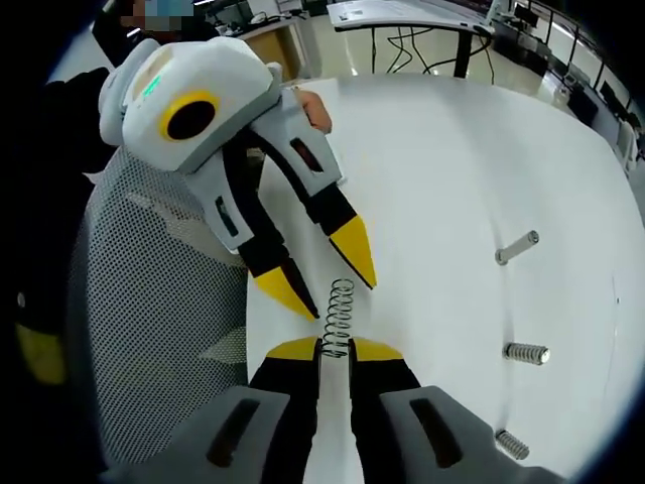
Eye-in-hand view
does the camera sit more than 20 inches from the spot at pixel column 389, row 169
No.
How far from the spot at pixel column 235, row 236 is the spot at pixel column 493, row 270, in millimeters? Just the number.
224
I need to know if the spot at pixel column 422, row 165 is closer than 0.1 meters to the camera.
No.
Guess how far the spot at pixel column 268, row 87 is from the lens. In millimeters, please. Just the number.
74
